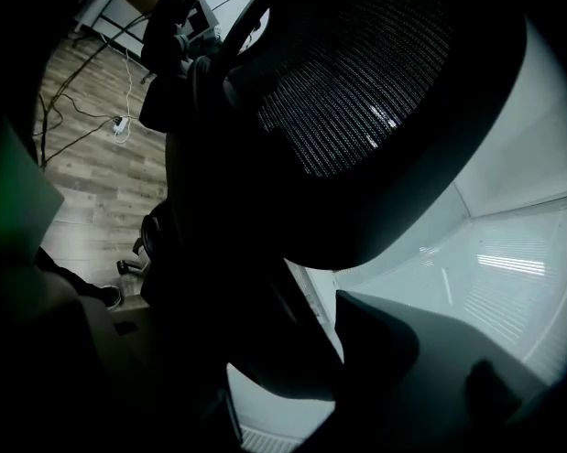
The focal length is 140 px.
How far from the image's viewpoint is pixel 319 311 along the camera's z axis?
0.758m

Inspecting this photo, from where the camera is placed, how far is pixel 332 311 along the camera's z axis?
0.757 m

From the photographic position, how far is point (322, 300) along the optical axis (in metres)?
0.745

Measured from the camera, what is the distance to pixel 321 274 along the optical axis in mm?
964

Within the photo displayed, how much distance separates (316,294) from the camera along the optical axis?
76.5 centimetres

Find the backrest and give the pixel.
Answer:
(380,109)

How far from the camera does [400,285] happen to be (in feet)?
2.565

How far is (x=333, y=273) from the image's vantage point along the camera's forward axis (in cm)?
129.2

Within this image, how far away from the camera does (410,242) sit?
101.3cm
